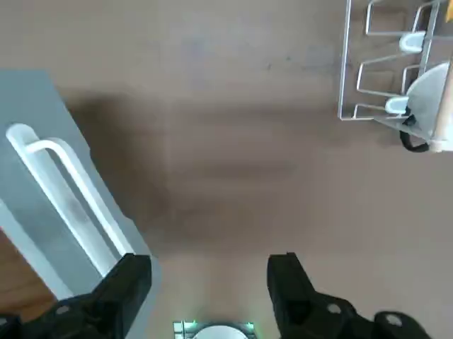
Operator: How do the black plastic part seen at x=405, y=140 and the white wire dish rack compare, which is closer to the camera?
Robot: the white wire dish rack
